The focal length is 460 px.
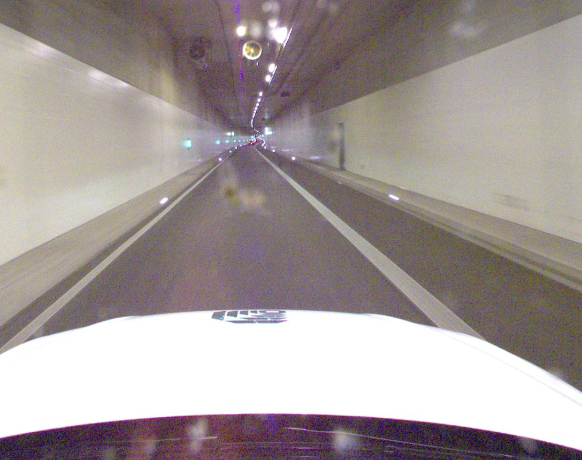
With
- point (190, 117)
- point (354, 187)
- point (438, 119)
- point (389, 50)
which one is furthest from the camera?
point (190, 117)

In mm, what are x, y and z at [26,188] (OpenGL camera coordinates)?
(-3673, 539, -5954)

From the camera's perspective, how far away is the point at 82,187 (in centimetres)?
808

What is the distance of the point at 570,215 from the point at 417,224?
2.32 m

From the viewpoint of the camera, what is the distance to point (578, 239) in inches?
268

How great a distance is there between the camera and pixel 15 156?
5.64m

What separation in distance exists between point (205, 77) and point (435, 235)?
77.1 ft

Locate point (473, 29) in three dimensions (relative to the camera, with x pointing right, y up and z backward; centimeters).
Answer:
(350, 381, -863)

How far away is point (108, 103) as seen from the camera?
30.9ft

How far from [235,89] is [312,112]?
574 centimetres

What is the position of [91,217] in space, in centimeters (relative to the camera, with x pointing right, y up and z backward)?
(-390, 23, -864)

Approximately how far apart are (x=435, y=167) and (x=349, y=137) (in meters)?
8.84

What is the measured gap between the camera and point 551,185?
717 centimetres

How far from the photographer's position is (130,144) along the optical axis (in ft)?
37.1

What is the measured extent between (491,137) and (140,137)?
8.87 meters

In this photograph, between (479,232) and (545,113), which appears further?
(479,232)

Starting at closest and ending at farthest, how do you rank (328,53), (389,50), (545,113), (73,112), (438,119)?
(545,113) < (73,112) < (438,119) < (389,50) < (328,53)

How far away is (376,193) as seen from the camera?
12860 millimetres

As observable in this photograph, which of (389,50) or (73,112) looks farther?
(389,50)

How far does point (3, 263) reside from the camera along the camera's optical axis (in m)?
5.49

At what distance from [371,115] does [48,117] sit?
1183 centimetres

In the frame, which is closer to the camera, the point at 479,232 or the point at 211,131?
the point at 479,232

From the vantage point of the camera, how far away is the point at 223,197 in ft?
40.8
